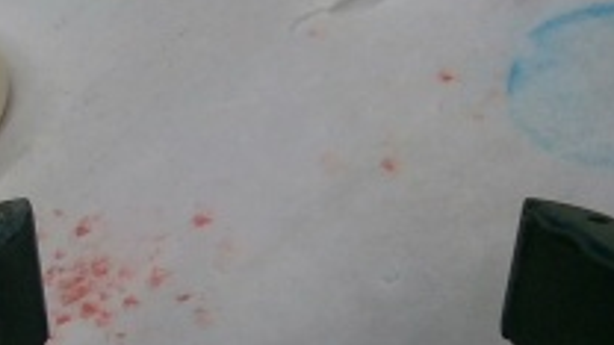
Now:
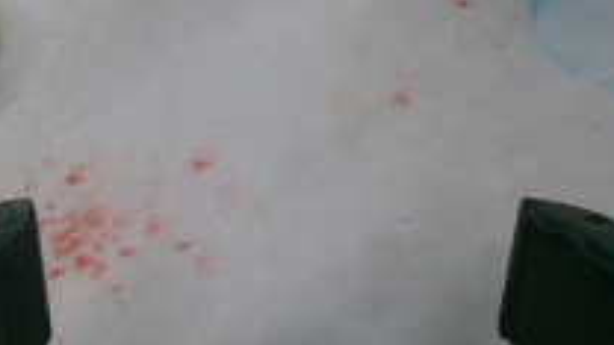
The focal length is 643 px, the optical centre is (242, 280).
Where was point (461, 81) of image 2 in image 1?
[444, 150]
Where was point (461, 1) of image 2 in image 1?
[445, 75]
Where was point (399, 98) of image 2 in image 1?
[387, 165]
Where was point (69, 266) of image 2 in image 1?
[75, 313]
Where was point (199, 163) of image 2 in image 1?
[200, 219]
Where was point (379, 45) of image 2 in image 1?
[369, 114]
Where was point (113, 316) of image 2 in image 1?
out of view
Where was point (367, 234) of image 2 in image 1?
[354, 291]
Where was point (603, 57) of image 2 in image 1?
[573, 132]
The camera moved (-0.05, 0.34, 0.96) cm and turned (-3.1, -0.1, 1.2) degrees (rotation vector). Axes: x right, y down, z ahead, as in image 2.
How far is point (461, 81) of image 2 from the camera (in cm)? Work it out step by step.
Match in image 1: (444, 150)
Lens distortion: small
With the camera's turn undone = (444, 150) rotated by (3.1, 0.1, -1.2) degrees = (445, 109)
Parallax in y = 109 - 81 = 28 px
Pixels from centre = 109 - 280 = -171 px
Depth = (focal length × move down - pixels from centre × move ahead) / parallax = (643 × 0.34 - (-171) × 0.96) / 28 = (218.62 - (-164.16)) / 28 = 382.78 / 28 = 13.7 cm
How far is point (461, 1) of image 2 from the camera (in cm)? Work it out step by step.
Match in image 1: (445, 75)
Lens distortion: small
With the camera's turn undone = (445, 75) rotated by (3.1, 0.1, -1.2) degrees = (445, 31)
Parallax in y = 31 - 1 = 30 px
Pixels from centre = 31 - 280 = -249 px
Depth = (focal length × move down - pixels from centre × move ahead) / parallax = (643 × 0.34 - (-249) × 0.96) / 30 = (218.62 - (-239.04)) / 30 = 457.66 / 30 = 15.3 cm
